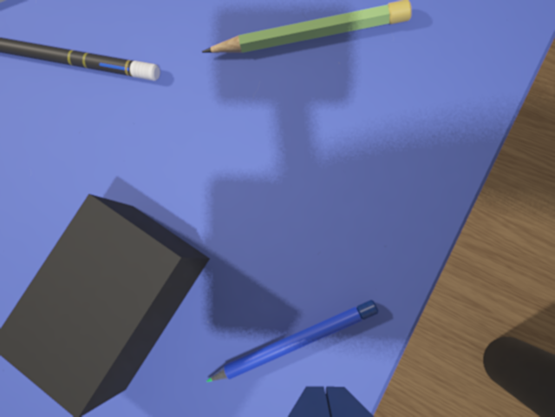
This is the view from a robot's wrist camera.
[INFO] the pen at (297,340) camera distance (millimeters): 205
[INFO] the spot at (238,319) camera distance (millimeters): 217
[INFO] the pencil at (316,28) camera distance (millimeters): 221
[INFO] the spot at (426,44) camera distance (millimeters): 221
[INFO] the spot at (104,294) camera distance (millimeters): 184
[INFO] the spot at (270,29) camera distance (millimeters): 225
[INFO] the spot at (167,101) depth value (millimeters): 238
[INFO] the block at (99,304) distance from viewpoint (millimeters): 184
